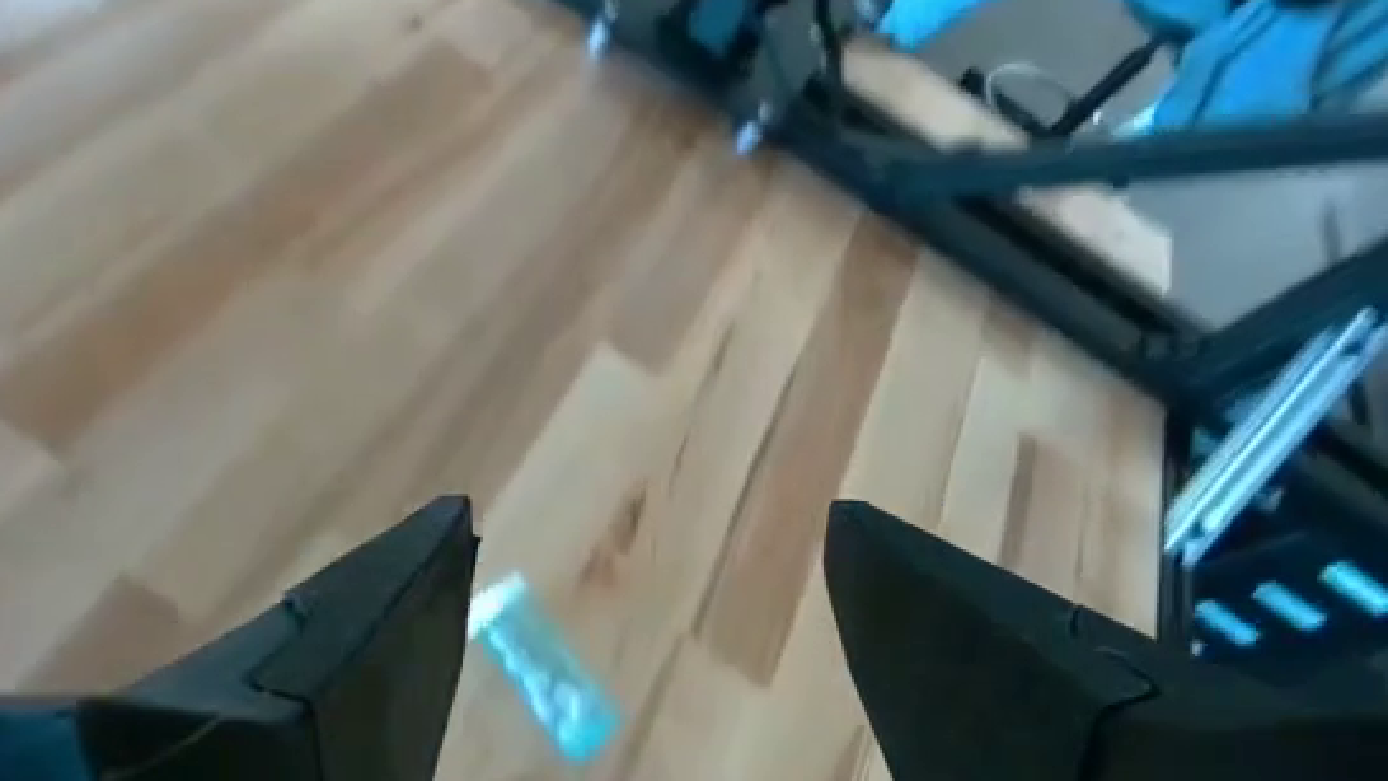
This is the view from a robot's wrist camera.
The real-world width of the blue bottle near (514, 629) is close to 2.4 cm.
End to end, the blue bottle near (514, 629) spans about 6.8 cm.
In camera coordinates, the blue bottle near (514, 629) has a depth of 29.6 cm.
